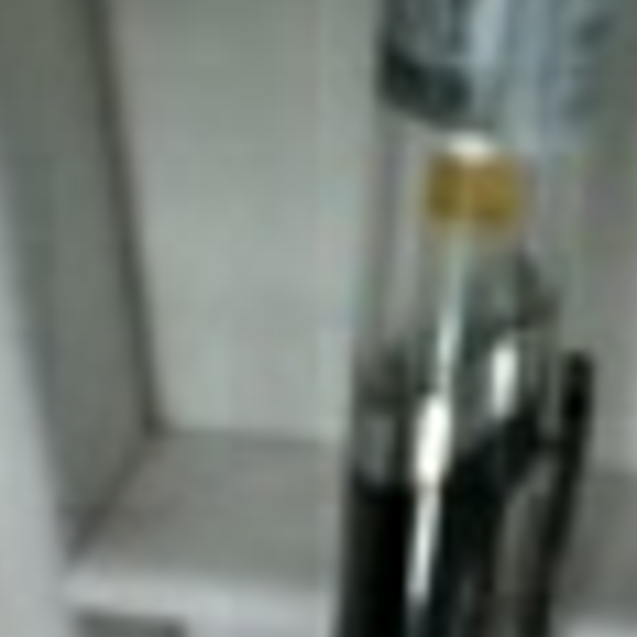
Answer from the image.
depth of point x=455, y=389: 9.1 centimeters.
point x=258, y=356 depth from viewpoint: 12.8 centimeters.
lens-to-point x=466, y=444 distance: 9.3 centimeters.
point x=247, y=27 camera range: 11.3 centimeters.
depth of point x=71, y=576: 12.2 centimeters.
measured depth of point x=82, y=181: 11.6 centimeters.
point x=323, y=356 depth: 12.6 centimeters.
